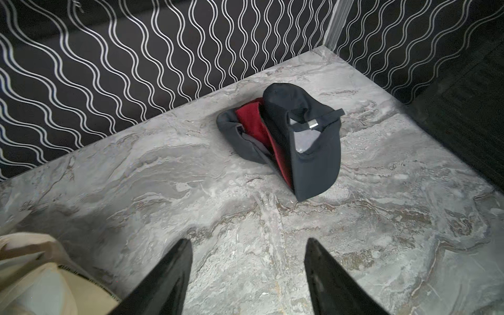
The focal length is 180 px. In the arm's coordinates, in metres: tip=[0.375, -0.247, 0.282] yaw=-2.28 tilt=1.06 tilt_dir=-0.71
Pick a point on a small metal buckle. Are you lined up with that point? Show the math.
Small metal buckle: at (313, 124)
Going straight down, the gripper lands at: (246, 266)
Offset right in the picture ≈ 0.150 m
Offset up in the picture ≈ 0.254 m
Picture right, in the arm's axes = (cos(yaw), sin(yaw)) = (cos(-2.28), sin(-2.28)) = (-0.651, -0.759)
Picture up, in the arm's axes = (-sin(yaw), cos(yaw)) = (0.759, -0.651)
Move = offset right × picture right + offset up × picture up = 0.150 × (-0.651, -0.759) + 0.254 × (0.759, -0.651) = (0.095, -0.279) m
Target = tip + move = (0.375, -0.247) + (0.095, -0.279) = (0.470, -0.526) m
Distance to move = √(0.095² + (-0.279)²) = 0.295 m
Lined up (within 0.02 m)? 0.295 ≥ 0.02, so no
